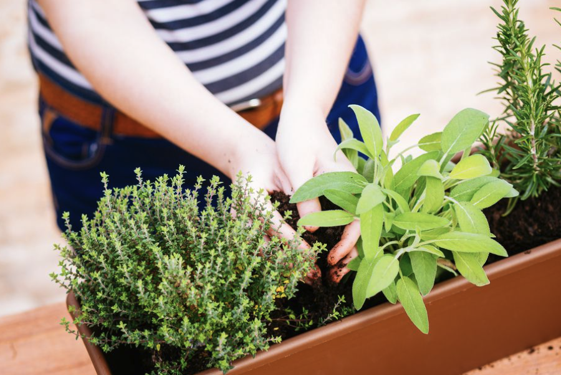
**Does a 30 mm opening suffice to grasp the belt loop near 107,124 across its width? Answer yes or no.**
yes

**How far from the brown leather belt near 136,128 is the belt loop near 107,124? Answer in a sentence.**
A straight line from the belt loop near 107,124 to the brown leather belt near 136,128 would be 32 mm long.

